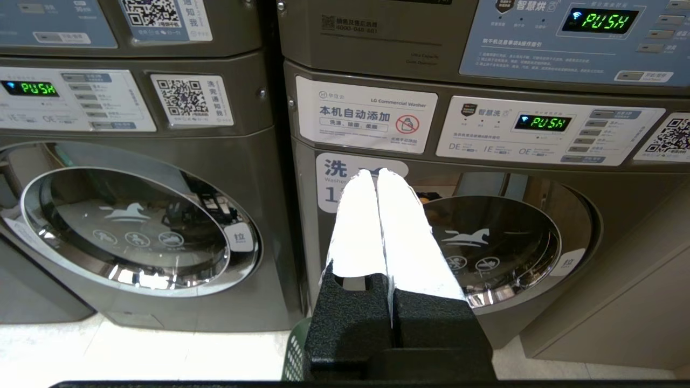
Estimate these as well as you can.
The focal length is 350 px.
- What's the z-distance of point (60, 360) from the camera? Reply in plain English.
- Close to 113.7 centimetres.
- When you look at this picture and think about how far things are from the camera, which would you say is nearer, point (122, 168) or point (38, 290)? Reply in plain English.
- Point (122, 168) is the nearer one.
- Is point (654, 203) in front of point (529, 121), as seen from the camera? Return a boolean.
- False
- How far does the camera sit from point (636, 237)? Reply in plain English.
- About 74.2 centimetres from the camera.
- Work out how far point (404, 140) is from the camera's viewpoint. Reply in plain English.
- It's roughly 52.1 centimetres from the lens.
